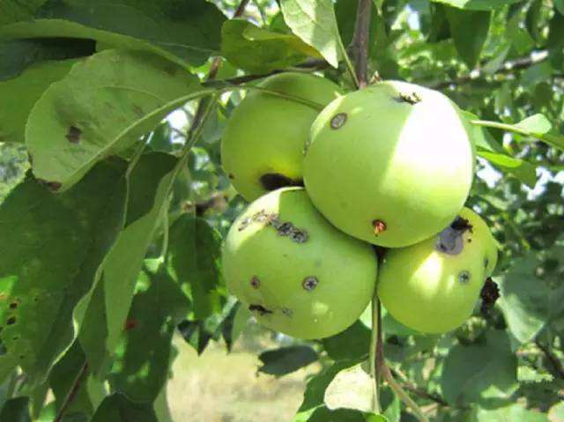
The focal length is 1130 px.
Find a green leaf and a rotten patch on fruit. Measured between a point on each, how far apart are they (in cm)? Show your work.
Green leaf: at (128, 256), depth ~ 37.0 cm
Rotten patch on fruit: at (278, 181), depth ~ 36.4 cm
Gap in the image plane ~ 5.5 cm
Depth gap = 37.0 - 36.4 = 0.6 cm
Total distance = sqrt(gap in the image plane**2 + depth gap**2) = sqrt(5.5**2 + 0.6**2) = 5.5 cm
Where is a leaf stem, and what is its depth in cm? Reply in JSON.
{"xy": [374, 353], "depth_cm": 34.5}
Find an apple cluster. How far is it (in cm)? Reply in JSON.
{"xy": [353, 207], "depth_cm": 32.3}
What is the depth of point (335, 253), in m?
0.336
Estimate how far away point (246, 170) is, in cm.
36.6
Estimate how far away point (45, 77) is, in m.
0.363
